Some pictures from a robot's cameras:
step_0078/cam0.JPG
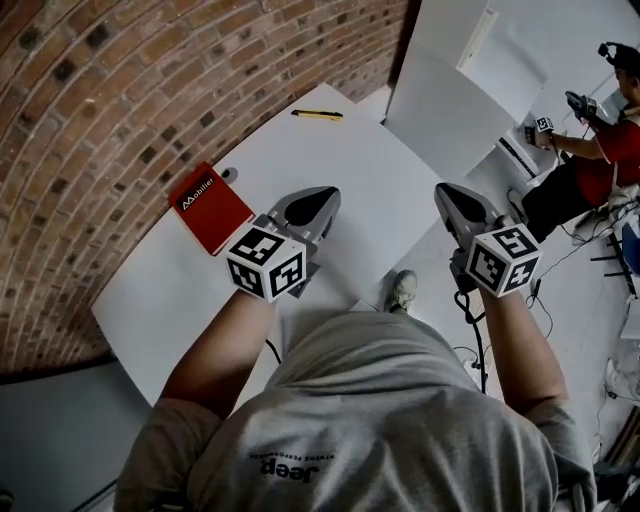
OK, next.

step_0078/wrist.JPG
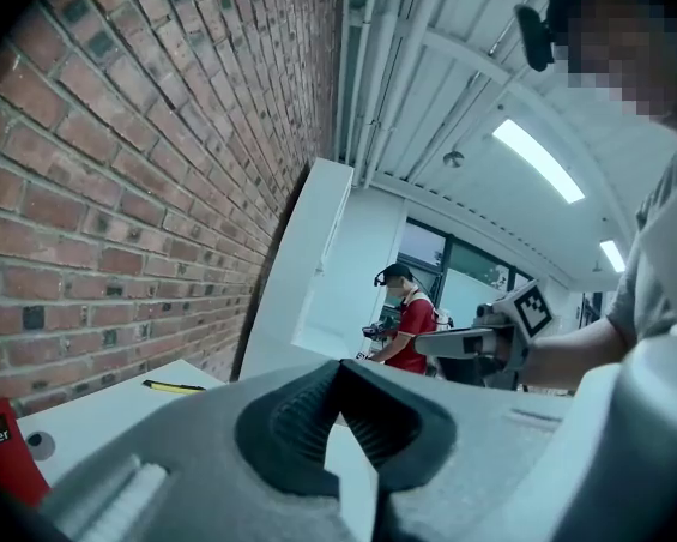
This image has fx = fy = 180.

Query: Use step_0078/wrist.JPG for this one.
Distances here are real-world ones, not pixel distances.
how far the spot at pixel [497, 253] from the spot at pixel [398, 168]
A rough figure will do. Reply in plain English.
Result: The distance is about 2.5 meters.
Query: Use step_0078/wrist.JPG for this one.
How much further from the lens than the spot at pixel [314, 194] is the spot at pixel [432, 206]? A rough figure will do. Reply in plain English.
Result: About 1.3 meters.
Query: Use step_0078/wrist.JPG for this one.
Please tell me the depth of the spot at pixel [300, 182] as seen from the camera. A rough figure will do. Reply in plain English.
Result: Its depth is about 1.2 meters.
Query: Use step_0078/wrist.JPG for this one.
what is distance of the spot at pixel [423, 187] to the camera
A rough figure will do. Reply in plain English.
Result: It's 2.4 meters away.
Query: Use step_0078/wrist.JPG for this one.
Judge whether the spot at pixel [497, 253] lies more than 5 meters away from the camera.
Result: No
